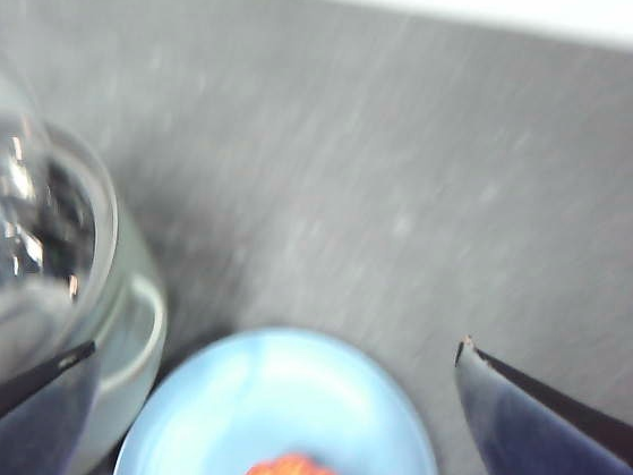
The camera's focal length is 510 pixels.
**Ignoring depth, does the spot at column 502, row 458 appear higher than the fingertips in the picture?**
no

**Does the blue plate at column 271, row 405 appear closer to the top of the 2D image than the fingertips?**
no

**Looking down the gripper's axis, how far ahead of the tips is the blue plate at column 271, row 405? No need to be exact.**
19 centimetres

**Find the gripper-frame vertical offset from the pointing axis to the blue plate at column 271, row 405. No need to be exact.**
down by 16 centimetres

